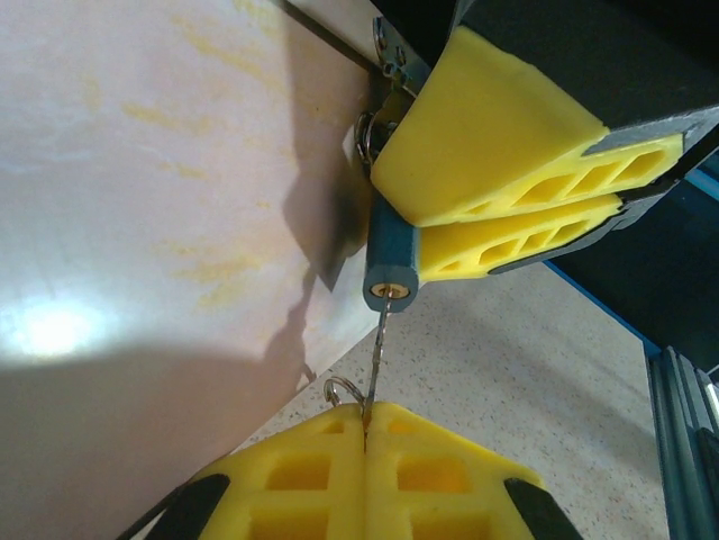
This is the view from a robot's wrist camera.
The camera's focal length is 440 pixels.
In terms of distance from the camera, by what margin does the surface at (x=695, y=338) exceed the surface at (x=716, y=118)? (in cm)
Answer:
Something like 55.3 centimetres.
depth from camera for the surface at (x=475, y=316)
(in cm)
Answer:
Looks like 41.8 centimetres.
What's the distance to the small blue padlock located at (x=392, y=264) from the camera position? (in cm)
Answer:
The depth is 8.1 centimetres.
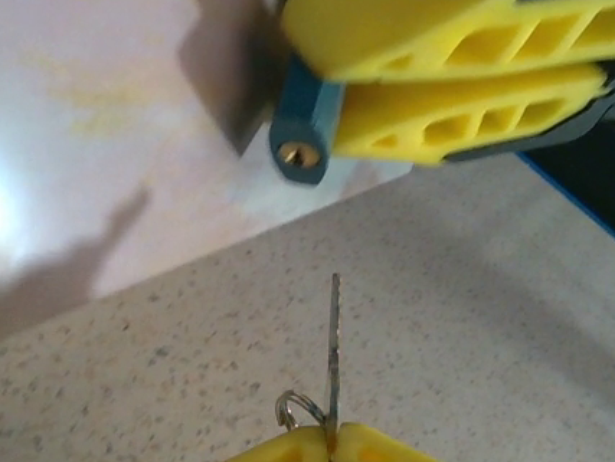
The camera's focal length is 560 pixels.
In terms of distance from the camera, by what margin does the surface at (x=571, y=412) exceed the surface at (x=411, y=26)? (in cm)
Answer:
Something like 22.9 centimetres.
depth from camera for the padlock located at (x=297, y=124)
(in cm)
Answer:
Looks like 9.5 centimetres.
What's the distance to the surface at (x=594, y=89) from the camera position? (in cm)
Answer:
The depth is 11.9 centimetres.
